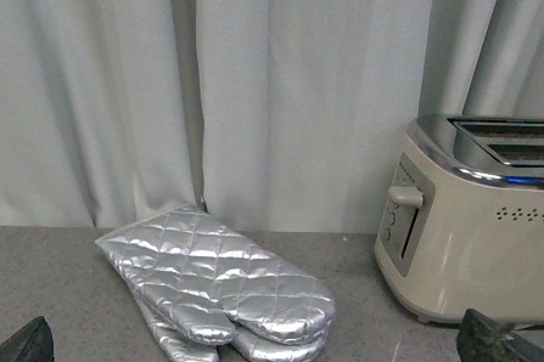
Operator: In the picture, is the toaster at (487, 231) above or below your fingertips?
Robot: In the picture, the toaster at (487, 231) is above the fingertips.
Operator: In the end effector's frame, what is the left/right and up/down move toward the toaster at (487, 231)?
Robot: Move the gripper 25.3cm to the right and 15.0cm down.
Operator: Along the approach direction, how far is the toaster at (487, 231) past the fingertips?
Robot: Still 31.1cm.
